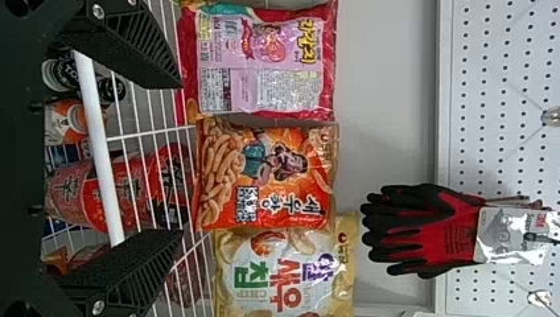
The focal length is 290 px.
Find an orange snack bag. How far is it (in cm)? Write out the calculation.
Location: (267, 168)
Edges: (197, 173), (333, 180)
Span in the image = √((333 - 197)² + (180 - 173)²) = 136 px
Physical span ≈ 20.1 cm
Distance from the camera = focal length · physical span / span in the image = 290 · 20.1 / 136 = 42.9 cm
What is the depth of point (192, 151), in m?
0.496
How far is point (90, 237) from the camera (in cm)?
56.8
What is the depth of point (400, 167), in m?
0.460
